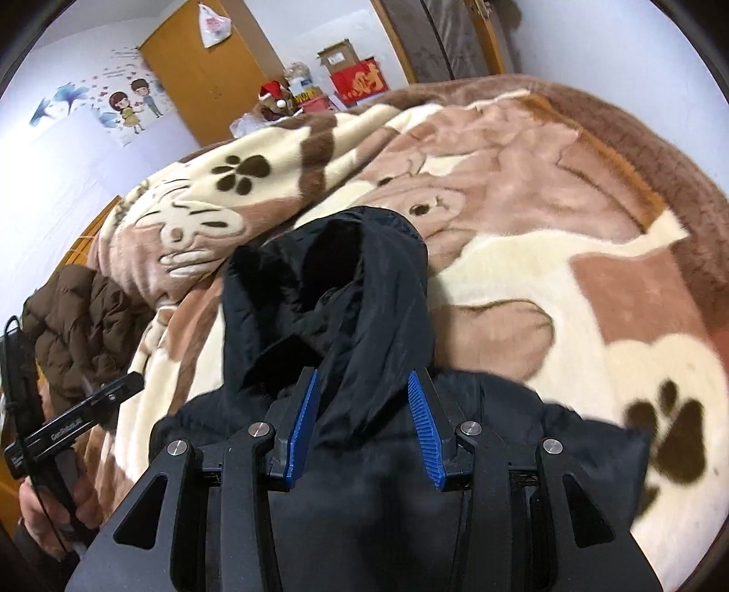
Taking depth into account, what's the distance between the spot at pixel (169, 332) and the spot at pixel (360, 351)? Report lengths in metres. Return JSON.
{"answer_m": 0.467}
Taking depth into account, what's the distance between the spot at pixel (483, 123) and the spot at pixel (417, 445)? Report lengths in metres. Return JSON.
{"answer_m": 0.619}
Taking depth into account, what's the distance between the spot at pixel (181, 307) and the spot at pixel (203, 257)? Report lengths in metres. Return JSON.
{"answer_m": 0.119}
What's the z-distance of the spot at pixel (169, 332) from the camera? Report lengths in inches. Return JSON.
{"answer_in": 18.5}
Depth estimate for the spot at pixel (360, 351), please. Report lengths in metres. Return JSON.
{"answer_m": 0.210}
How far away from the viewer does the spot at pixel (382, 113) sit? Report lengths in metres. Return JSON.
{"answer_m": 0.586}
